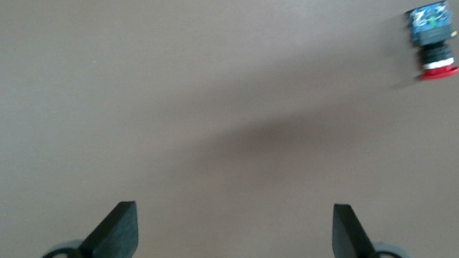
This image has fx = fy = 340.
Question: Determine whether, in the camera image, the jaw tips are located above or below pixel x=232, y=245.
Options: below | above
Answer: above

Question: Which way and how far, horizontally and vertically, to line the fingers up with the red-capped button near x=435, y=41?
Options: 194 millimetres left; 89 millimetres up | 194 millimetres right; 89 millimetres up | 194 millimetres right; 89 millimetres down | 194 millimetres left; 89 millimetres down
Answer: 194 millimetres right; 89 millimetres up

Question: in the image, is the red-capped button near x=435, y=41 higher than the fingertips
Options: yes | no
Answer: yes

